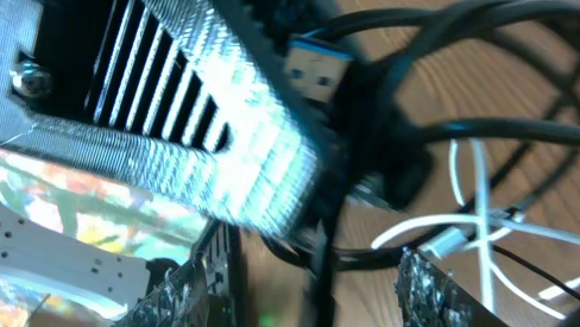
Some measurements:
Locate a blue-tongued metal plug and estimate the distance from the camera (inches). x=315, y=67, 3.5 inches
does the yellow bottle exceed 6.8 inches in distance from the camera yellow bottle not visible
What's the z-distance of point x=151, y=164 from the camera in inches? 2.9 inches
